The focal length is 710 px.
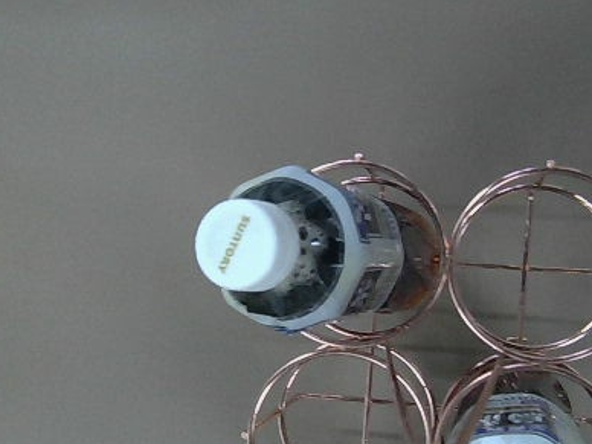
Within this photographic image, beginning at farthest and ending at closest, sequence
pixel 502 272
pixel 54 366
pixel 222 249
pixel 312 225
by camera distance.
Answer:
pixel 54 366
pixel 502 272
pixel 312 225
pixel 222 249

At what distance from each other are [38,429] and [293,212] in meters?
0.30

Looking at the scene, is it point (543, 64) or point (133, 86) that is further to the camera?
point (133, 86)

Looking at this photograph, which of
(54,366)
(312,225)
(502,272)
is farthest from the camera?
(54,366)

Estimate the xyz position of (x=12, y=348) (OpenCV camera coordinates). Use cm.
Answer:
(-19.1, 8.6, 48.9)

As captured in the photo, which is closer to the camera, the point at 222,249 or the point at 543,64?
the point at 222,249

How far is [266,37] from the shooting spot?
0.48 metres

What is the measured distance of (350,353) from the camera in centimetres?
44.3

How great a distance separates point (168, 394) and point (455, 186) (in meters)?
0.23

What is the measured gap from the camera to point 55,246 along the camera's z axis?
490 mm

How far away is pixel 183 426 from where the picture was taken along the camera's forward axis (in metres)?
0.47

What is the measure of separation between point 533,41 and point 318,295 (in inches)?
10.57

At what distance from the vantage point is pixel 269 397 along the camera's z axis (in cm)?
46.1

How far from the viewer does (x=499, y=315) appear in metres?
0.44

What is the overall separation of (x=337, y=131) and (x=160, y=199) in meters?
0.12

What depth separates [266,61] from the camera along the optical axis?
1.566ft

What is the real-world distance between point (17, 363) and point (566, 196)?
0.38m

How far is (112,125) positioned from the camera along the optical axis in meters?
0.49

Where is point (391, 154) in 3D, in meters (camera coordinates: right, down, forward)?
(0.062, -0.043, 0.460)

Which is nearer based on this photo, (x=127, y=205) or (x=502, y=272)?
(x=502, y=272)

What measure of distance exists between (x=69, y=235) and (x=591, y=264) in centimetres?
34.2

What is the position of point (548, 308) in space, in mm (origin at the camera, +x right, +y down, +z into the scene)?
(160, 55, 437)

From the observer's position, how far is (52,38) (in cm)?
50.1
